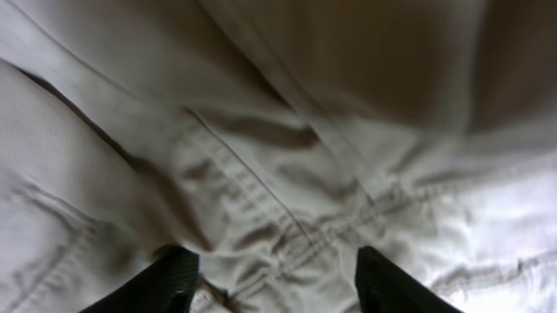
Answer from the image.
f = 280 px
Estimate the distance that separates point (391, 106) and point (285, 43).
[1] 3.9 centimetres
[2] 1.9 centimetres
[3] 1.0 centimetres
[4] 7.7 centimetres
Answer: 1
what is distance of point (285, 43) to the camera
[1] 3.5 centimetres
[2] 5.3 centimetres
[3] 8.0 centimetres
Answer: 3
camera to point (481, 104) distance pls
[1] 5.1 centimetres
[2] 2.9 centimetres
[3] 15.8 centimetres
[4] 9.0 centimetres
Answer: 4
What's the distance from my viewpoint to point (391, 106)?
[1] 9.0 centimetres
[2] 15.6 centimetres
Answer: 1
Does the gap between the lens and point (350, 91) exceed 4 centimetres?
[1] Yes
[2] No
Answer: 1
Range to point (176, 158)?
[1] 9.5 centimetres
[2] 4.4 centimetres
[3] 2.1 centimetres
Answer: 1
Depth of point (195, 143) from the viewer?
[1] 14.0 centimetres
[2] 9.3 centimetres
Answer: 2
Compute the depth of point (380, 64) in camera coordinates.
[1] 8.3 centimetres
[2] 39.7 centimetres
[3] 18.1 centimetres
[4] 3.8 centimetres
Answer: 1
